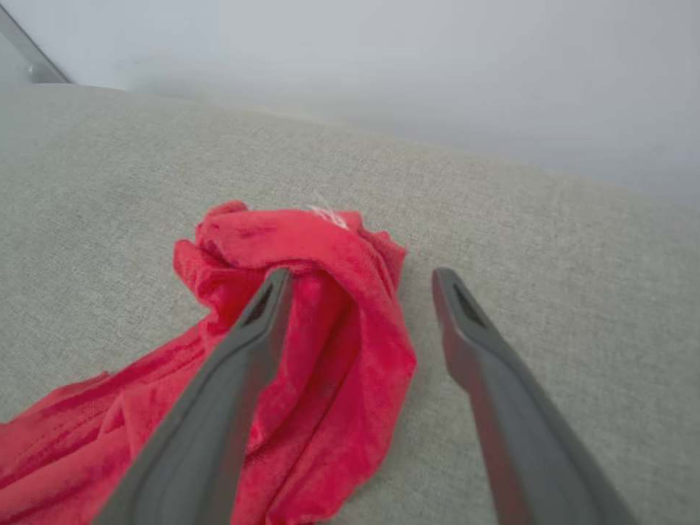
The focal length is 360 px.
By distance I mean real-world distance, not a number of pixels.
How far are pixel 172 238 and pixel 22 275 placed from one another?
10.1cm

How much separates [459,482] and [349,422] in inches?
1.94

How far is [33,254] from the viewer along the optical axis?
0.758 ft

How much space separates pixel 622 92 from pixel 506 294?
0.876 feet

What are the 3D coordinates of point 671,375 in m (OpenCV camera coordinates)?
(0.143, 0.050, 0.151)

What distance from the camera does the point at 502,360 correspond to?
0.076 meters

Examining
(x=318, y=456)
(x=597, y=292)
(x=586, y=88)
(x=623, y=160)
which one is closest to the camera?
(x=318, y=456)

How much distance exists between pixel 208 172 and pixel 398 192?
13.6 centimetres

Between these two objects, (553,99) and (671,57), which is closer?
(671,57)

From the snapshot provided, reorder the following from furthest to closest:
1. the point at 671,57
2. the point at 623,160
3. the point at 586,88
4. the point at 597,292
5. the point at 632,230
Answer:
the point at 623,160, the point at 586,88, the point at 671,57, the point at 632,230, the point at 597,292

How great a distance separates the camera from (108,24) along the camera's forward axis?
1.638ft

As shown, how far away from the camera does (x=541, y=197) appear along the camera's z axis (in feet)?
0.705

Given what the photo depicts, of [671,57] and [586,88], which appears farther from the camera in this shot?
[586,88]

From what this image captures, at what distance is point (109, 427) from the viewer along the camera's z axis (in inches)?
6.43

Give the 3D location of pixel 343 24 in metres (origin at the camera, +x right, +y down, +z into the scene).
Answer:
(-0.007, -0.245, 0.358)

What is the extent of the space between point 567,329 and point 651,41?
26.6 cm

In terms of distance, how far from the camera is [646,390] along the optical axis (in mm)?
149

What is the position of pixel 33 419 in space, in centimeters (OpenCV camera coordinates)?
(-15.4, 7.6, 16.8)

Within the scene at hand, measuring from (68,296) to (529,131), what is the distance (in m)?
0.427

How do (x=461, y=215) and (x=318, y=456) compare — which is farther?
(x=461, y=215)

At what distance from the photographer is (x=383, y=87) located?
0.403m

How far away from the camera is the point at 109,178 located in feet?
0.866

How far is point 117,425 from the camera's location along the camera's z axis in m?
0.165
